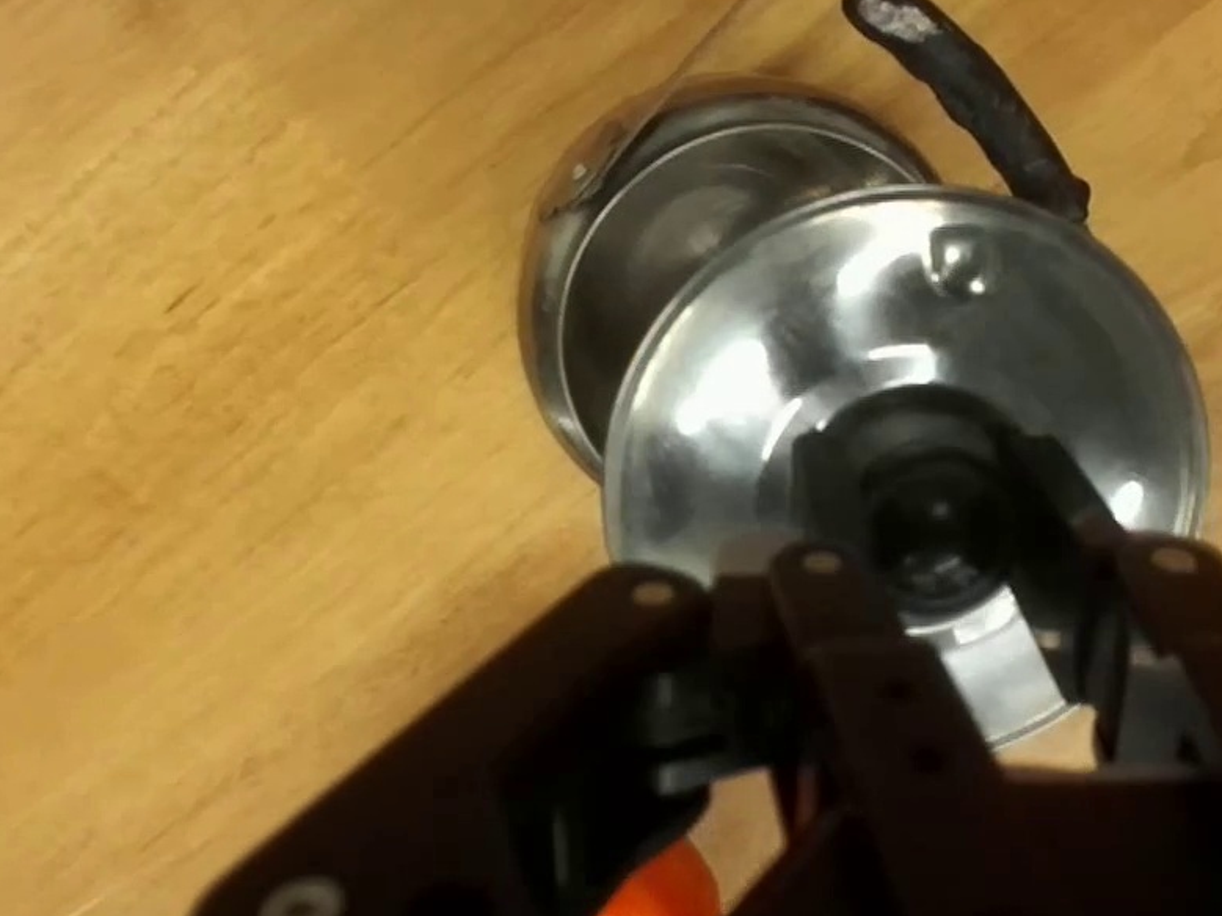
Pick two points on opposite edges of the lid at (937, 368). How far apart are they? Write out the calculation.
Physical size: about 8.9 cm
Edges: (617, 400), (1181, 345)
Apparent size = sqrt((1181 - 617)^2 + (400 - 345)^2) = 567 px
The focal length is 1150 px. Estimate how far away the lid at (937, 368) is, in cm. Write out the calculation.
Distance = focal length * physical size / apparent size = 1150 * 8.9 / 567 = 18.1 cm
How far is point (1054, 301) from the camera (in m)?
0.175
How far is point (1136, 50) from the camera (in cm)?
33.3
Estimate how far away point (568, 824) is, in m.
0.102
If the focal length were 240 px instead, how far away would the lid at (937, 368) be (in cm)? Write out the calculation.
Distance = focal length * physical size / apparent size = 240 * 8.9 / 567 = 3.8 cm
